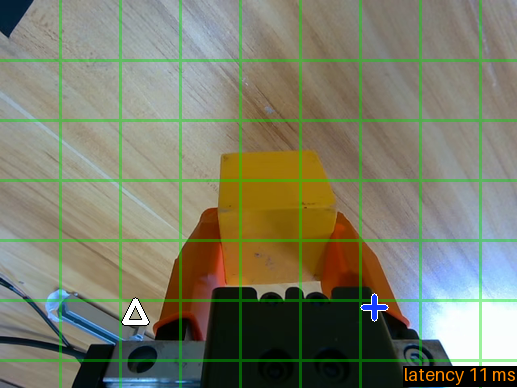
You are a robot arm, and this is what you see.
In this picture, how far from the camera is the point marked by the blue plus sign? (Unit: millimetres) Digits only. 76
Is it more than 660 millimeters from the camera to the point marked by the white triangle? no
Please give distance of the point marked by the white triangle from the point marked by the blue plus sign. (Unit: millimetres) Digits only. 242
